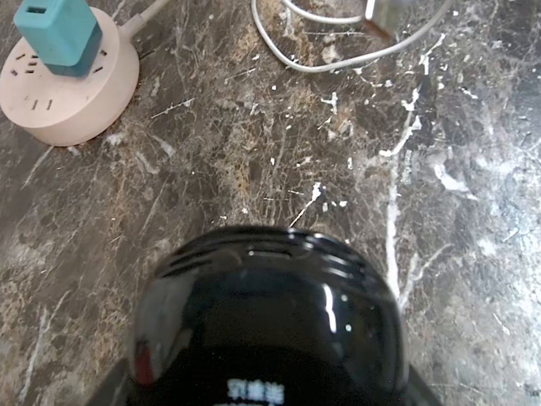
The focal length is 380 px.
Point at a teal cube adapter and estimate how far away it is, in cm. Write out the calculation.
Pixel: (56, 19)
Opposite edges: (30, 47), (91, 11)
Apparent size = √((91 - 30)² + (47 - 11)²) = 71 px
Actual size ≈ 4.4 cm
Distance from the camera = focal length × actual size / apparent size = 380 × 4.4 / 71 = 23.5 cm
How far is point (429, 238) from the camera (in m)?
0.20
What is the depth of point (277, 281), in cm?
6.8
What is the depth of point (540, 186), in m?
0.20
